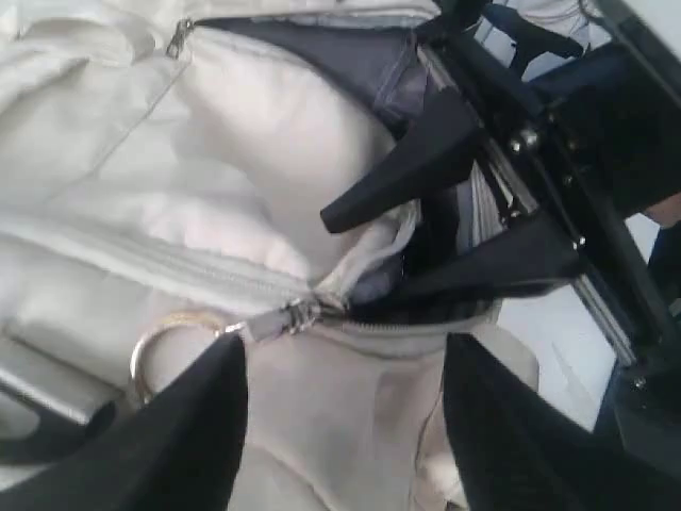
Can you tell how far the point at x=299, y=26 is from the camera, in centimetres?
38.7 centimetres

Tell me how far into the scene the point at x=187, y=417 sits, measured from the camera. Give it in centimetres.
8.2 centimetres

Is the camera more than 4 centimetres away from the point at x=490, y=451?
yes

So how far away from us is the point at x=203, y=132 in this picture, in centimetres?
37.6 centimetres

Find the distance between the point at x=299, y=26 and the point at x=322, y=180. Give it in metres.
0.121 metres

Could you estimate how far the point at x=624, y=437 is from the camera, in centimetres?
41.8 centimetres

